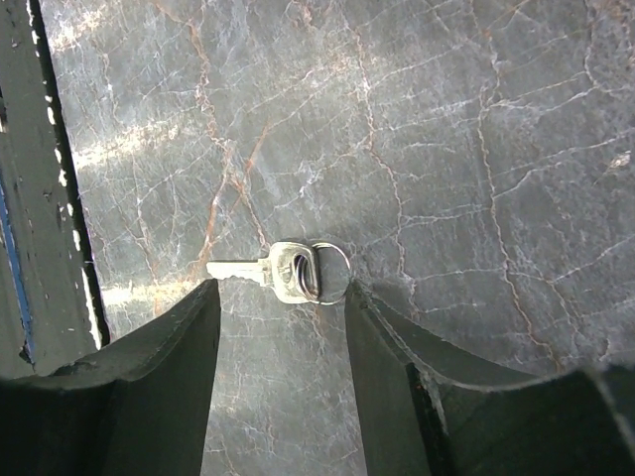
When the point at (566, 315) and the point at (268, 165) are compared by distance to the camera, the closer is the point at (566, 315).
When the point at (217, 64) and the point at (590, 221) are compared by distance to the camera, the closer is the point at (590, 221).
When the point at (381, 212) and the point at (470, 363) are compared by distance to the camera, the closer is the point at (470, 363).
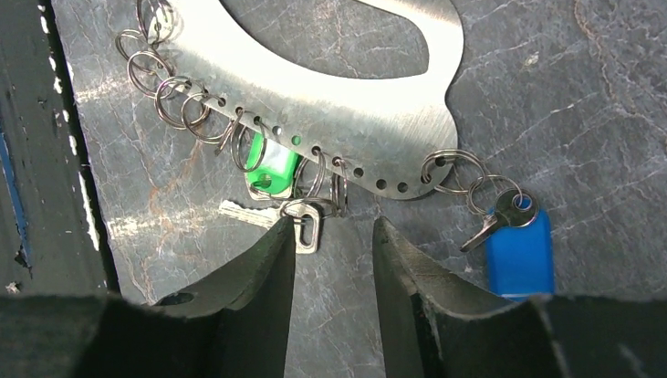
When the point at (215, 247) and the point at (474, 174) are compared by distance to the camera, the closer is the point at (474, 174).
When the point at (88, 250) and the point at (239, 8) are compared by distance to the camera, the closer is the point at (239, 8).
When the point at (262, 330) and the point at (656, 263) are compared by distance to the camera, the closer is the point at (262, 330).
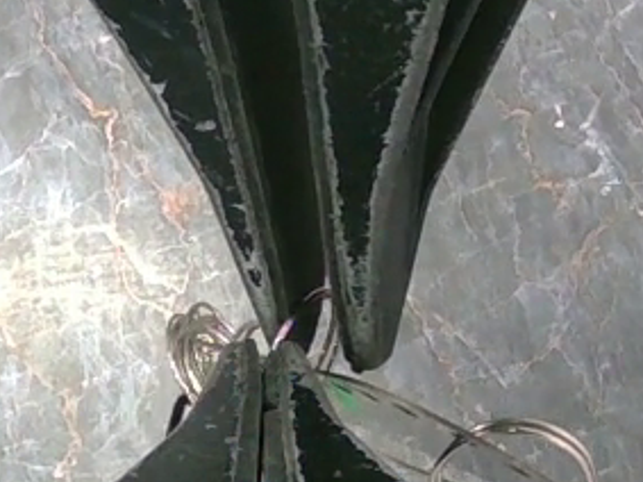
When the point at (371, 385) and the point at (303, 333) are compared by distance to the camera, the closer is the point at (303, 333).
When the point at (546, 133) and the point at (251, 380) are compared by distance to the camera, the closer is the point at (251, 380).
